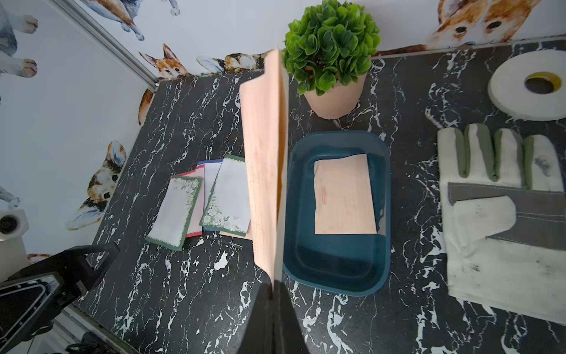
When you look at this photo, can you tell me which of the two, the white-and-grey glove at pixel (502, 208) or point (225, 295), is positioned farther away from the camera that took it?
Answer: Point (225, 295).
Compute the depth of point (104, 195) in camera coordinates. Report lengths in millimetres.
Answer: 673 millimetres.
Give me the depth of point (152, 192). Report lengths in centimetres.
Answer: 57.1 centimetres.
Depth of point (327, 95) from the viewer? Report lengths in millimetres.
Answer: 346 millimetres.
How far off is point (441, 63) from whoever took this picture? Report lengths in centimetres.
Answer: 39.2 centimetres.
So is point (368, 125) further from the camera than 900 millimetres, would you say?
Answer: No.
